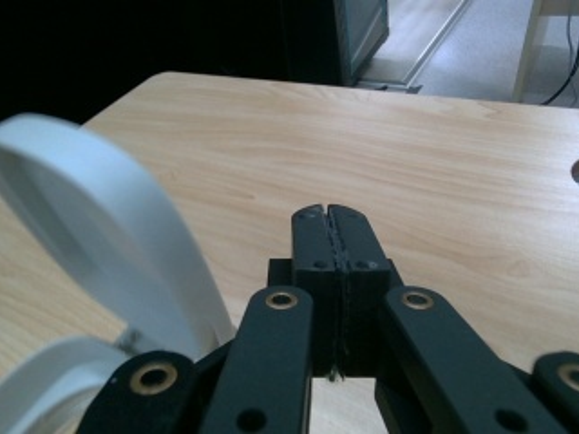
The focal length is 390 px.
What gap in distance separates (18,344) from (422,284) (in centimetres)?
27.9

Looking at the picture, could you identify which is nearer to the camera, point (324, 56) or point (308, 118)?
point (308, 118)

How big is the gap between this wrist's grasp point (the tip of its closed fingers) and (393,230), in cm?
17.9

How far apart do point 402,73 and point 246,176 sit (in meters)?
1.558

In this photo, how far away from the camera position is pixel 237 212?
32.7 cm

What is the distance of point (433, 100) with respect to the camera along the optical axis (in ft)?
1.268

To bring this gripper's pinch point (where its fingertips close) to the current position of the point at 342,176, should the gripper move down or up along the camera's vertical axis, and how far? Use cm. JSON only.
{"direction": "up", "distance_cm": 4.1}

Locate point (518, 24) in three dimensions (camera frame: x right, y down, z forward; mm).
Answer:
(1102, -928, 1861)

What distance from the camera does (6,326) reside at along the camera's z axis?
290mm

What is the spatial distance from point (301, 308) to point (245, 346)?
0.045 ft

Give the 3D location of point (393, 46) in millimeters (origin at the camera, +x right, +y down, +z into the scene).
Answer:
(506, -831, 1895)

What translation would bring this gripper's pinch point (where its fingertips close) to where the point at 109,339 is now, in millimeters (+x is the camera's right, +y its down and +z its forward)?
(-131, 75, 152)

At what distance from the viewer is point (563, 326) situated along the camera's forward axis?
0.685ft

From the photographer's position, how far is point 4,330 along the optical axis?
0.945 feet

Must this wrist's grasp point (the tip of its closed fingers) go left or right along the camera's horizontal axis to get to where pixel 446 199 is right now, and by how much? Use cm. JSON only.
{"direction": "right", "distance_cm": 10.6}

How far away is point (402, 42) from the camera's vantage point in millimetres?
1909

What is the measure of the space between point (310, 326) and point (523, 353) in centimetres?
19.0

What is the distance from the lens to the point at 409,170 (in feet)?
1.054

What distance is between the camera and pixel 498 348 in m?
0.208

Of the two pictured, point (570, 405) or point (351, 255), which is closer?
point (570, 405)

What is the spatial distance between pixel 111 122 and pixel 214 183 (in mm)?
223

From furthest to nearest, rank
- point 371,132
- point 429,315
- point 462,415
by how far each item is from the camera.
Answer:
1. point 371,132
2. point 429,315
3. point 462,415

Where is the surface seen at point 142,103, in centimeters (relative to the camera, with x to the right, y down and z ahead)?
(-19.3, -14.8, 51.6)

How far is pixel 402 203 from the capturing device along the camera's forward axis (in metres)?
0.297

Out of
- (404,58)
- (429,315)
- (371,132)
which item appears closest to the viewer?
(429,315)

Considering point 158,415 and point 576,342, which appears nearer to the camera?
point 158,415

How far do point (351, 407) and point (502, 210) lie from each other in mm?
171
